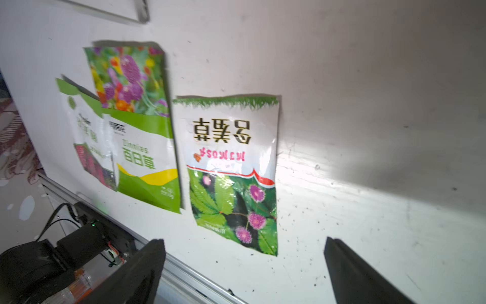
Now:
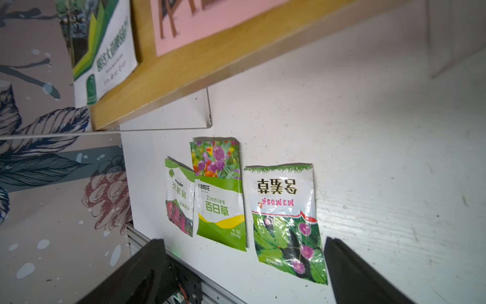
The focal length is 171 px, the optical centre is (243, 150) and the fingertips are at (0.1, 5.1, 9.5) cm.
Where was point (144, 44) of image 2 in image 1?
out of view
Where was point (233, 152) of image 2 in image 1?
[154, 69]
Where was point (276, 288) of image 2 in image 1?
[217, 253]
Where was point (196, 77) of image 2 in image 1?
out of view
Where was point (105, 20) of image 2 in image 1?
out of view
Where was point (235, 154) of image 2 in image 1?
[157, 72]
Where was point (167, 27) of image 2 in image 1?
out of view
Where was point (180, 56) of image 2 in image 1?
out of view
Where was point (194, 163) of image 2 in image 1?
[97, 88]
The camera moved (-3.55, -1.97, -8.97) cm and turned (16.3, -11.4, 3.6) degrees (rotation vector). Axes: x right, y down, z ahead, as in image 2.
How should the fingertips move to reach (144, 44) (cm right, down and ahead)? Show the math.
Match in image 1: out of view, so can't triangulate
Depth ~ 9.8 cm
Right of the camera ~ -5.7 cm
Down from the camera ~ -5.7 cm
Offset = (right, down, depth) - fingertips = (-5.7, -5.7, 9.8) - (0.1, 5.1, 9.5) = (-5.8, -10.8, 0.3) cm
Between the fingers? no
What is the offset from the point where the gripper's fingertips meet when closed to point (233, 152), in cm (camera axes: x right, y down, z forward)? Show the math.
Match in image 1: (154, 69)
Lens distortion: small
With the camera's turn undone = (154, 69) rotated by (-16.3, 11.4, -3.6) degrees = (196, 130)
Parallax in x = 196 - 233 = -37 px
Pixels from centre = 196 - 243 = -47 px
Depth = (focal length * move right - pixels from centre * move ahead) / parallax = (171 * (-3.55) - (-47) * (-8.97)) / (-37) = (-607.05 - 421.59) / (-37) = -1028.64 / (-37) = 27.8 cm
Right of the camera = (x - centre x) * depth / focal length = (233 - 243) * 27.8 / 171 = -1.6 cm
Down from the camera = (y - centre y) * depth / focal length = (152 - 150) * 27.8 / 171 = 0.3 cm
Offset = (right, down, depth) - fingertips = (-1.6, 0.3, 27.8) - (0.1, 5.1, 9.5) = (-1.7, -4.8, 18.3) cm
Between the fingers? no
